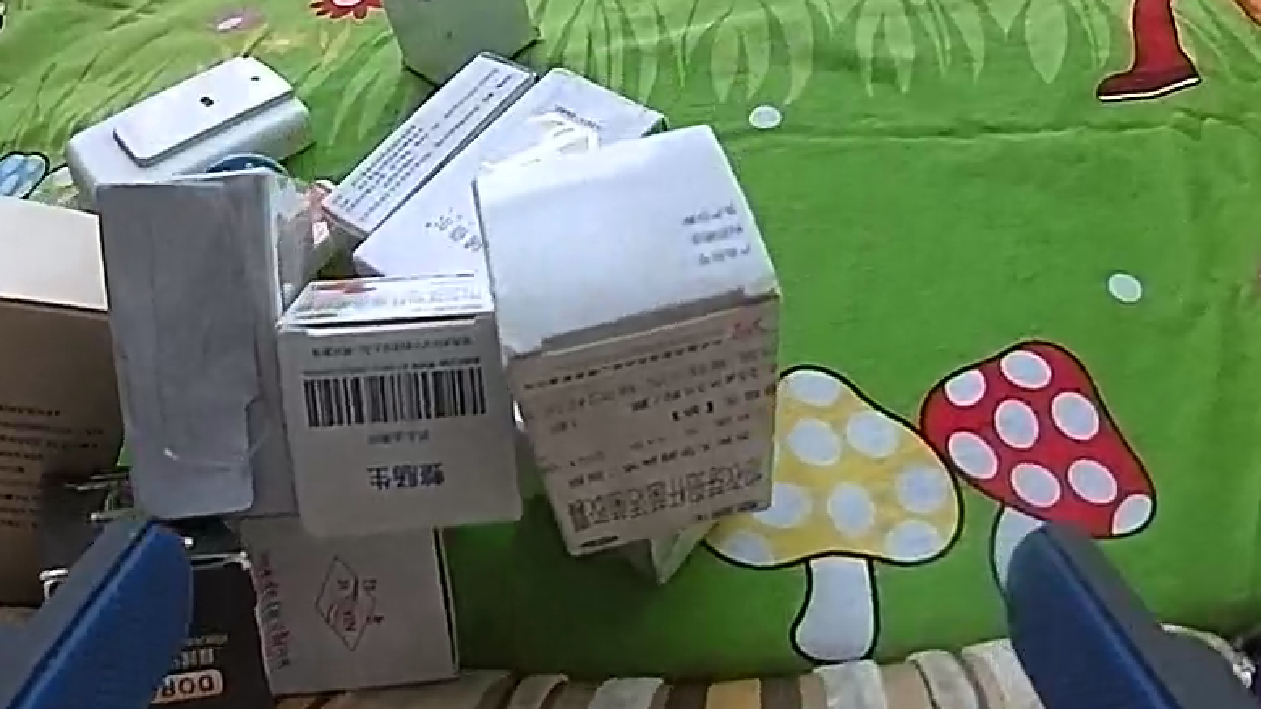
width check, the squat white cardboard box seen at (627, 258) vs 1.7 cm: is it wider
Reply YES or NO.
=> YES
Where along the depth axis is the squat white cardboard box seen at (627, 258), counting from the camera, in cm? Just the number.
=> 14
